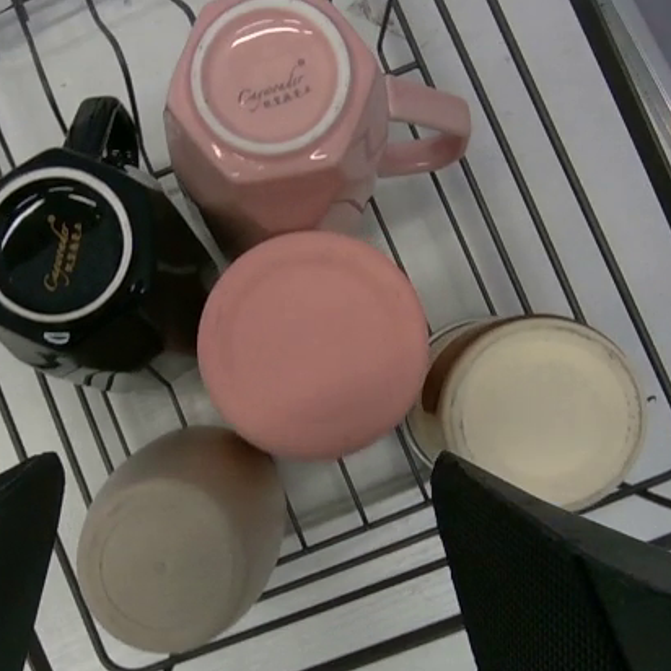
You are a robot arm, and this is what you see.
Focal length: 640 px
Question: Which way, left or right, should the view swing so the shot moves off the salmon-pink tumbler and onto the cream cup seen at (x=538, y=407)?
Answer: right

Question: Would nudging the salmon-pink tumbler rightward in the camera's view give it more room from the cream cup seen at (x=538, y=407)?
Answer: no

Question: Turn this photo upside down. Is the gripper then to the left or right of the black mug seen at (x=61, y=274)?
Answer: left

